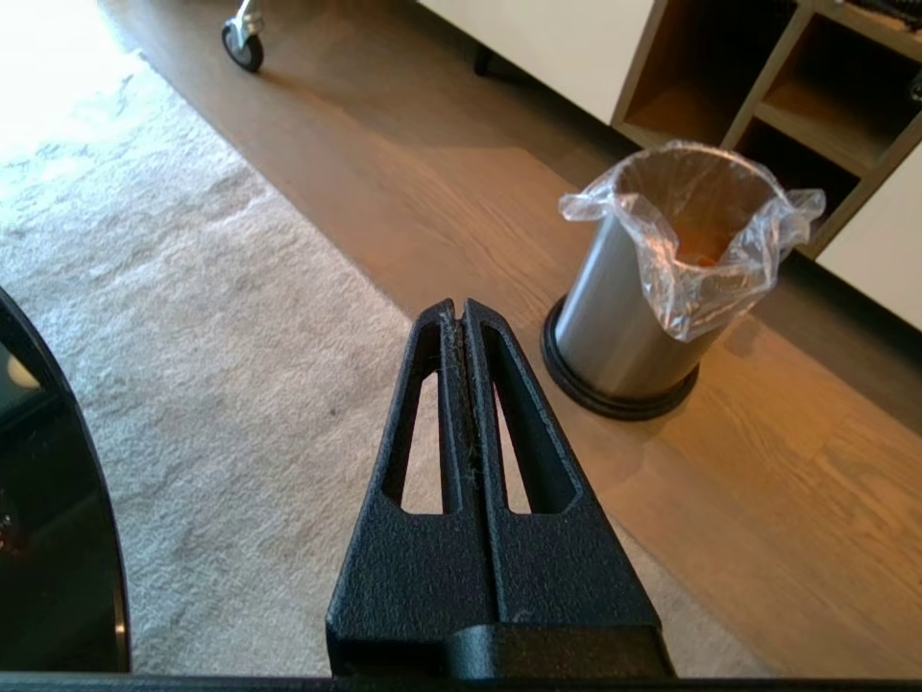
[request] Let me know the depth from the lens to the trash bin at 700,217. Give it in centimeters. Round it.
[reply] Roughly 78 cm from the viewpoint.
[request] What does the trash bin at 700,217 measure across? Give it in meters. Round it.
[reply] Best guess: 0.21 m.
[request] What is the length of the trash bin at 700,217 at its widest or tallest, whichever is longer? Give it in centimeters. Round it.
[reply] Roughly 37 cm.
